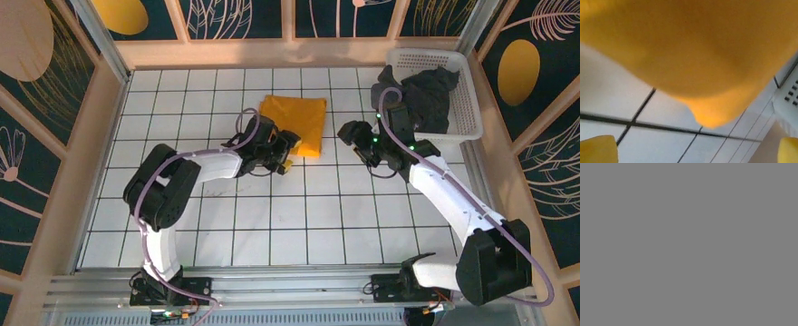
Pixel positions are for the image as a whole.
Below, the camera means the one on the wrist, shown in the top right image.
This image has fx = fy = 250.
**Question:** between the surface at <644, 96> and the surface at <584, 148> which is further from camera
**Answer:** The surface at <644, 96>

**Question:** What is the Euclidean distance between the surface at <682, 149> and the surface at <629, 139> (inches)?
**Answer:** 3.2 in

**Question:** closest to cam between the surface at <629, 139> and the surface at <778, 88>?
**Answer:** The surface at <629, 139>

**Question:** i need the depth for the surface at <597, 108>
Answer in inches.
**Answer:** 4.4 in

